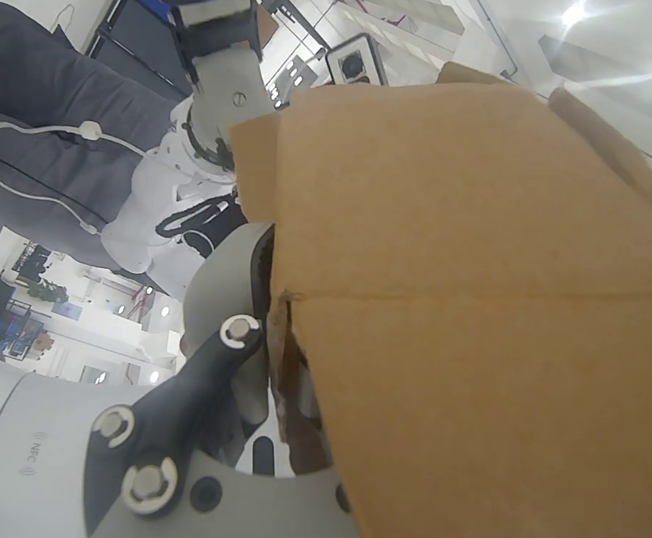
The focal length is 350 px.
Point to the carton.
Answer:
[483,281]

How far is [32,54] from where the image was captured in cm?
58.4

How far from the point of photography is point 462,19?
5348mm

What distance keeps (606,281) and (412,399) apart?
5.4cm

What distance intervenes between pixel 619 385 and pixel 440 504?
4.3 centimetres

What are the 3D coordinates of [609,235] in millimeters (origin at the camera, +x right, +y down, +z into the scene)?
(69, -8, 89)

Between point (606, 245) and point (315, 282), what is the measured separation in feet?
0.232

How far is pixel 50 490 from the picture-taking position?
0.273 meters

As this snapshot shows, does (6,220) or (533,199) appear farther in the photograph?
(6,220)

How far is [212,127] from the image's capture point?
21.4 cm

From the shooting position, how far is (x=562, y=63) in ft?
16.371

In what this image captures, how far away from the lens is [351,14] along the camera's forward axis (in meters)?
6.413

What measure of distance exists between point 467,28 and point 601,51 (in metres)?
1.872

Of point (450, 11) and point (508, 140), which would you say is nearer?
point (508, 140)

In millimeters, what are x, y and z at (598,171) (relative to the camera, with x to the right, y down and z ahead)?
(76, -27, 101)

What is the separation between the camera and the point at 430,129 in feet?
0.343

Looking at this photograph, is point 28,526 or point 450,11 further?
point 450,11

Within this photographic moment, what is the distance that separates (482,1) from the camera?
493.5 centimetres
